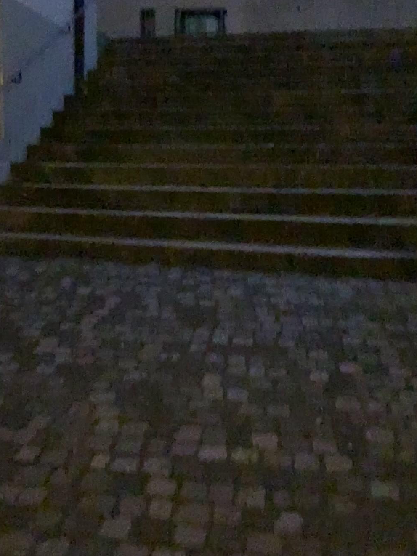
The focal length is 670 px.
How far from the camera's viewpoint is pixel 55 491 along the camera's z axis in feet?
6.92

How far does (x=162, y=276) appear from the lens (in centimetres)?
426

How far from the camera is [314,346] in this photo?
3.16 meters

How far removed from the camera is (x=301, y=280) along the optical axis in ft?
13.8

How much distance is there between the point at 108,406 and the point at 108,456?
1.16 feet

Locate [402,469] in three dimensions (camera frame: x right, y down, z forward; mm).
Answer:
(635, 626, 2222)

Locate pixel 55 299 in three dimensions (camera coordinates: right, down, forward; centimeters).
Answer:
(-89, 12, 388)

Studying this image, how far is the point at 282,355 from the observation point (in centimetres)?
306

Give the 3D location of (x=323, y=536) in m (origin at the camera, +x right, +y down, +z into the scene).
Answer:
(0.32, 0.72, 1.90)

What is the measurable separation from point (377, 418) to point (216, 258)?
7.24ft

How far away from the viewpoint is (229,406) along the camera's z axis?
2.61 meters

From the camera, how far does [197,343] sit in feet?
10.6

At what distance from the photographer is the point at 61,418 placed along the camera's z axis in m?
2.53

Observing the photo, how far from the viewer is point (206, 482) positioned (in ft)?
7.05
